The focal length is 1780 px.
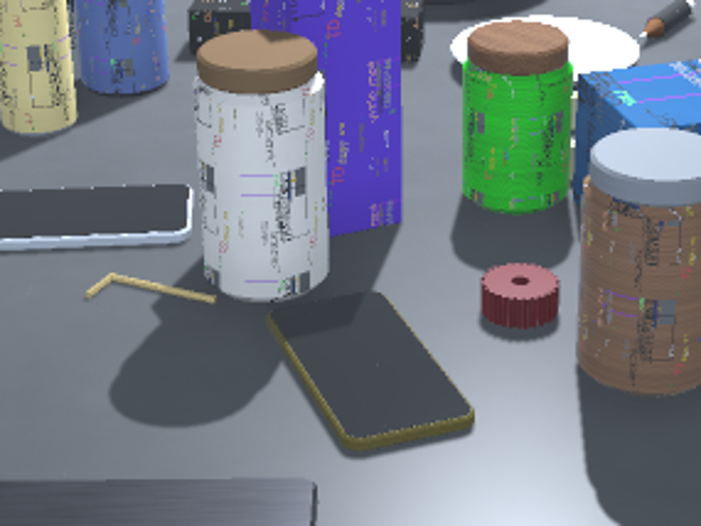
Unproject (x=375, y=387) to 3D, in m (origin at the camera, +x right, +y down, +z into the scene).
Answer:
(0.013, 0.066, 0.945)

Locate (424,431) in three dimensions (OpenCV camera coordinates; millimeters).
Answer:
(38, 86, 910)

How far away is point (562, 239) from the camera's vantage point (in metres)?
1.114

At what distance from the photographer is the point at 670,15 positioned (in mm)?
1436

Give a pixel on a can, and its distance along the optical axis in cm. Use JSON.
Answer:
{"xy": [30, 35], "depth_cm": 123.7}

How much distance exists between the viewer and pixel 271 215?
1016mm

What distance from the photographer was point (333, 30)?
1.062 m

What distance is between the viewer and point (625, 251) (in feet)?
2.966

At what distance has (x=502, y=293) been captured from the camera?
1.011 metres

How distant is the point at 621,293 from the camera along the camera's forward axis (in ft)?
3.006

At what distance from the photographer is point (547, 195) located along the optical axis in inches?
44.87

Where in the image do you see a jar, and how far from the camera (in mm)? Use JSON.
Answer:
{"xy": [261, 165], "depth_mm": 1001}
